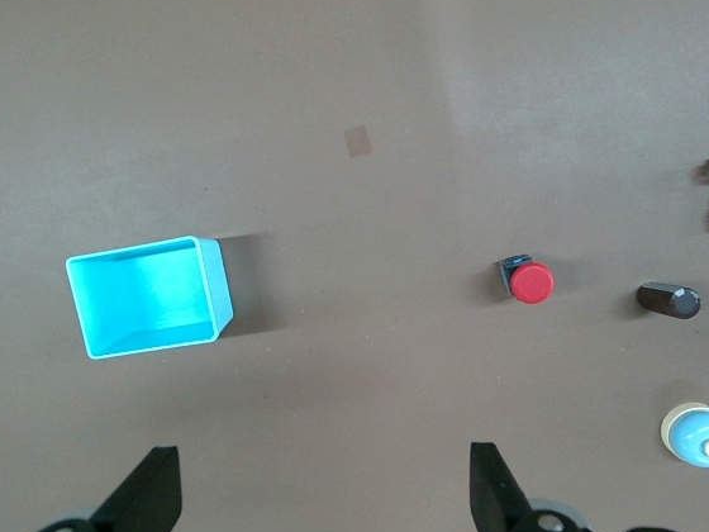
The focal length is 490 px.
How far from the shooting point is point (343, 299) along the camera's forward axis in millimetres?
546

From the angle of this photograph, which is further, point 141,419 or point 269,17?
point 141,419

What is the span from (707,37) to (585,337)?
0.321 meters

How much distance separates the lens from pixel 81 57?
0.542 metres

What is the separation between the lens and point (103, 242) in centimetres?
56.6

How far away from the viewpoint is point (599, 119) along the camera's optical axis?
0.497 m

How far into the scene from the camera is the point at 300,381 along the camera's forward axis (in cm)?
56.3

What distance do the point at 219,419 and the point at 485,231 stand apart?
0.375m

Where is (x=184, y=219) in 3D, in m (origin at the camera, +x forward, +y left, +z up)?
(0.553, 0.191, 0.052)

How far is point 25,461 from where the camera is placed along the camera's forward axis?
61.1 centimetres

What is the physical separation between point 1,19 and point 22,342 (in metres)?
0.369

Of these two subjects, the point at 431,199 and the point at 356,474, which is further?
the point at 356,474

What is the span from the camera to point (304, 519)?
58.3 cm

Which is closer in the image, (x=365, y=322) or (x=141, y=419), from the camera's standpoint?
(x=365, y=322)

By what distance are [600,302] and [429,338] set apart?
0.610 feet

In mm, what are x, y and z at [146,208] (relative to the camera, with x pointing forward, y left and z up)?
(555, 235, 65)

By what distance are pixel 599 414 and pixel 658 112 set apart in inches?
12.78

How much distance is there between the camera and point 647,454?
533mm

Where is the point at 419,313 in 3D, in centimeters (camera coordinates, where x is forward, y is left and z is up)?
(53.9, -7.2, -5.2)

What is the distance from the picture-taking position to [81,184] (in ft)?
1.836

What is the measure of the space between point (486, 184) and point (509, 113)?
0.075 metres
